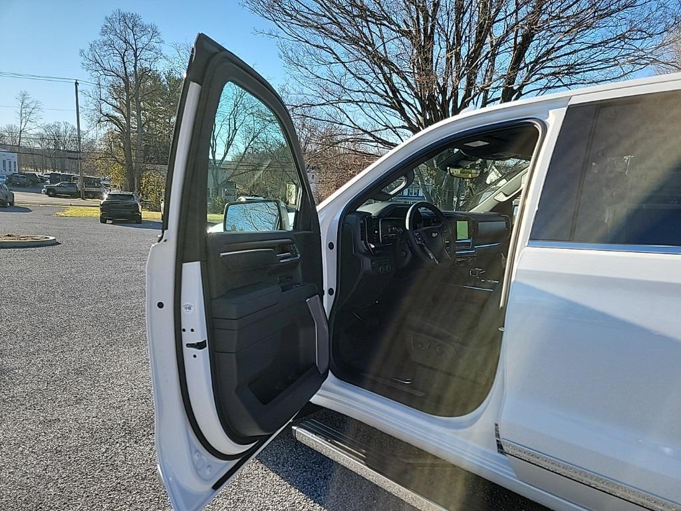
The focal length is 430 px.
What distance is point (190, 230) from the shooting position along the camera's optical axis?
4.79 feet

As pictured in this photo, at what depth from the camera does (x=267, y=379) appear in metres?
1.80

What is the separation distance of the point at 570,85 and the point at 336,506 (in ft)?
34.8

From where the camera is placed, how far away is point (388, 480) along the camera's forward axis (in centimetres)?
186

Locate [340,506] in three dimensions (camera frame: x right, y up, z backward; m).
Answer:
(0.00, -1.19, -2.05)

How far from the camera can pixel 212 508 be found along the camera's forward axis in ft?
6.61

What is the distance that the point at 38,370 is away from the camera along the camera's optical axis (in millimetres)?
3340

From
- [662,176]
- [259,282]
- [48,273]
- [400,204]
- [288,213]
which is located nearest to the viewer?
[662,176]

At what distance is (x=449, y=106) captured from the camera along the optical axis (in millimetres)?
10430

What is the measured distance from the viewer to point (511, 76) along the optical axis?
934 centimetres

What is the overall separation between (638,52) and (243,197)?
10826 millimetres

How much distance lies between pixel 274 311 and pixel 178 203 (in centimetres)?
59

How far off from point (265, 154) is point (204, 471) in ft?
4.40

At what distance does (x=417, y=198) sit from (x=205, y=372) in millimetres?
2235

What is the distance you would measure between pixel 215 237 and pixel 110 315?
4.06 metres

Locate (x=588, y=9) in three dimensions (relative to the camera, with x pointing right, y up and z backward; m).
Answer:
(4.94, 4.89, -8.55)

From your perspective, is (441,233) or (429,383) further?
(441,233)

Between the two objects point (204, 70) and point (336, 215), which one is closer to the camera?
point (204, 70)

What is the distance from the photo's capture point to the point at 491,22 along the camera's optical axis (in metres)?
9.14

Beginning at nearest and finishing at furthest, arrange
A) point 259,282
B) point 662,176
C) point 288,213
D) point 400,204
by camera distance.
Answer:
point 662,176
point 259,282
point 288,213
point 400,204

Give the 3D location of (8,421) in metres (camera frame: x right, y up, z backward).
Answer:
(-2.02, -1.01, -2.62)

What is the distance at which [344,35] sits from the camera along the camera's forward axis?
417 inches

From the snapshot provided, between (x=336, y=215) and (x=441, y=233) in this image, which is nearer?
(x=336, y=215)
